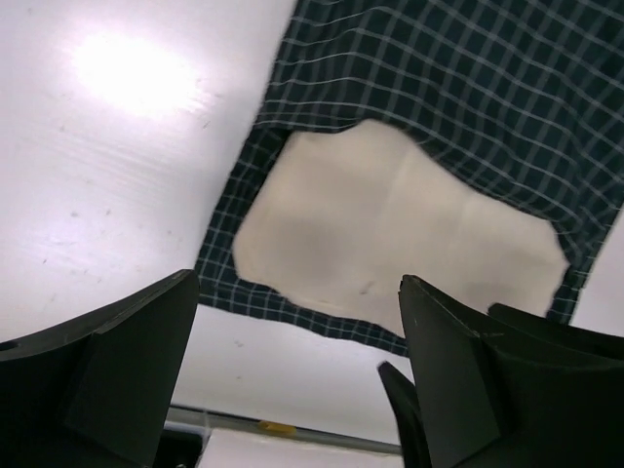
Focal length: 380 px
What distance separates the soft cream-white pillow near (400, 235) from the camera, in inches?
11.7 in.
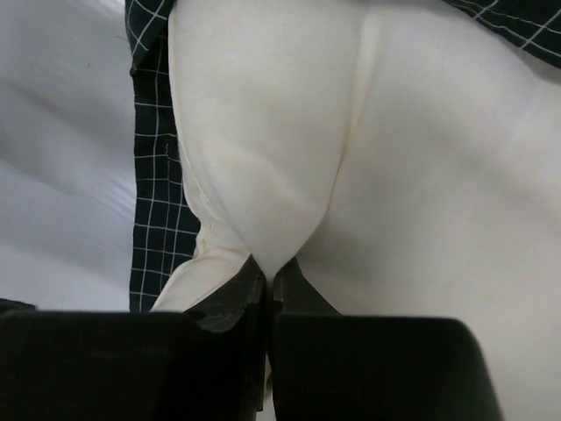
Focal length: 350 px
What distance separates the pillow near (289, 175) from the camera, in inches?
6.0 in.
